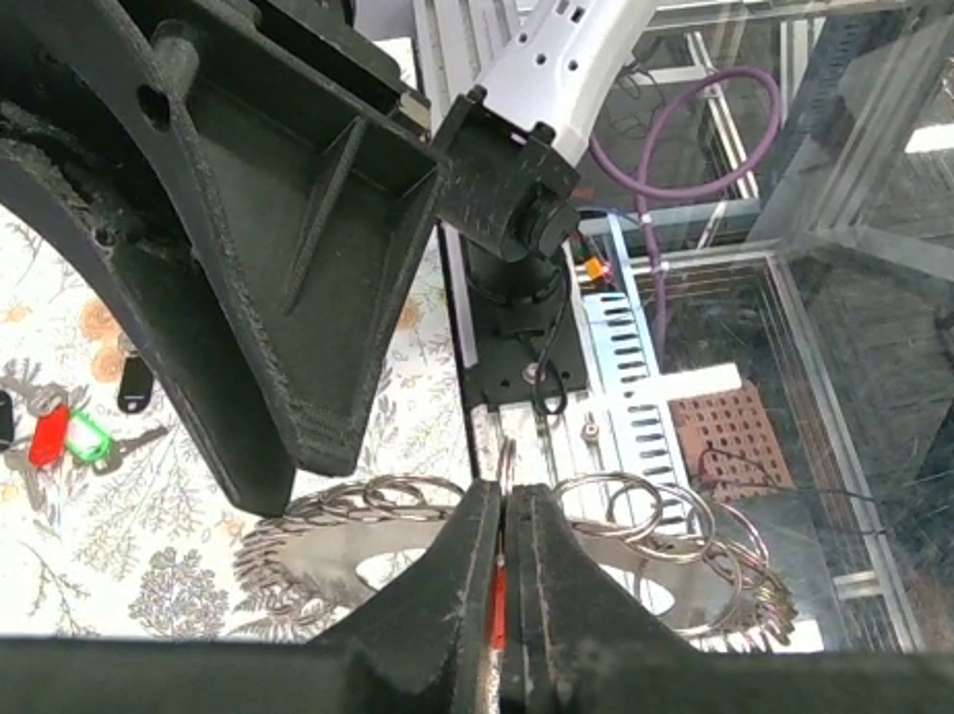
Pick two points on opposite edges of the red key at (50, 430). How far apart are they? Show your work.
Actual size ≈ 3.8 cm
Edges: (42, 466), (55, 410)
Size in the image = √((55 - 42)² + (466 - 410)²) = 57 px
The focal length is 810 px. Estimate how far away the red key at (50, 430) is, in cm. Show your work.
Depth = focal length · actual size / size in the image = 810 · 3.8 / 57 = 54.0 cm
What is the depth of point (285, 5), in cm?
17.5
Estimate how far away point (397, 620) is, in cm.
8.3
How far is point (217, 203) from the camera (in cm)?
15.8
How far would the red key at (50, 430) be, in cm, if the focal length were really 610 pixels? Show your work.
Depth = focal length · actual size / size in the image = 610 · 3.8 / 57 = 40.7 cm
